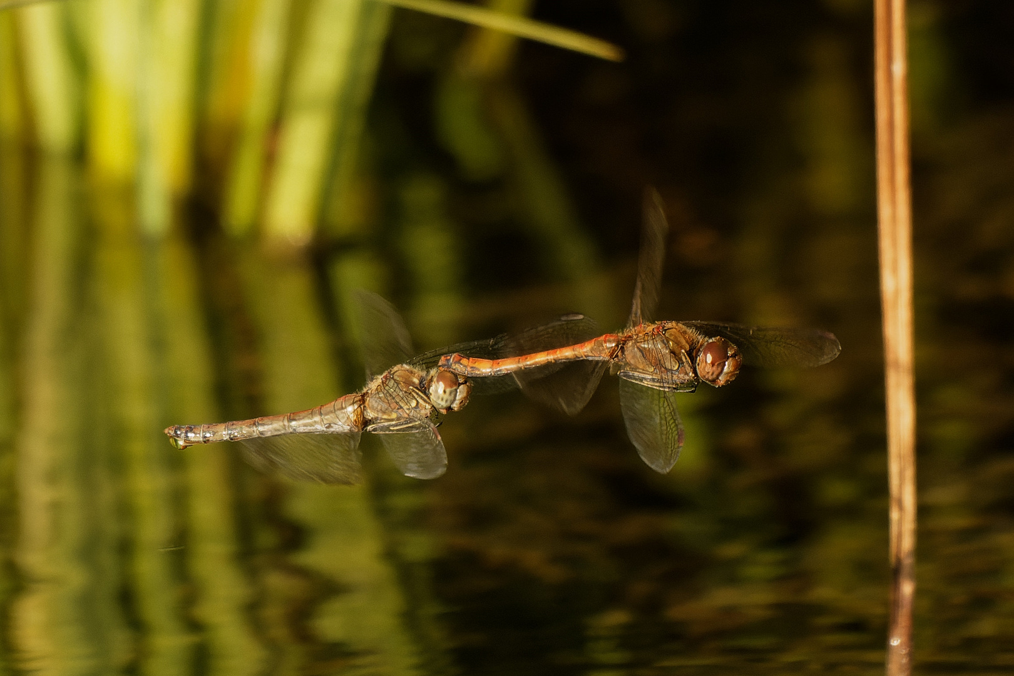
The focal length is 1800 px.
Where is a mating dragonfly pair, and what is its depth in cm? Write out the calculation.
Location: (525, 367)
Edge pixels: (176, 443), (824, 332)
Size in pixels = sqrt((824 - 176)^2 + (443 - 332)^2) = 657 px
Real size: about 8.6 cm
Distance from the camera = focal length * real size / size in pixels = 1800 * 8.6 / 657 = 23.6 cm
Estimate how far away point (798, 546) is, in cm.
23.0
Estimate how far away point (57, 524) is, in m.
0.25
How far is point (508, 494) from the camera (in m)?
0.26
